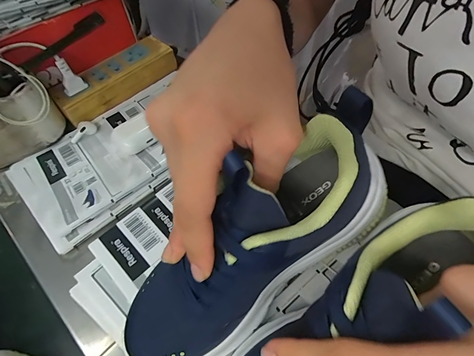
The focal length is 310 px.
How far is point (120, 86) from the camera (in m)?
0.375
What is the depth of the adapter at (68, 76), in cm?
34.8
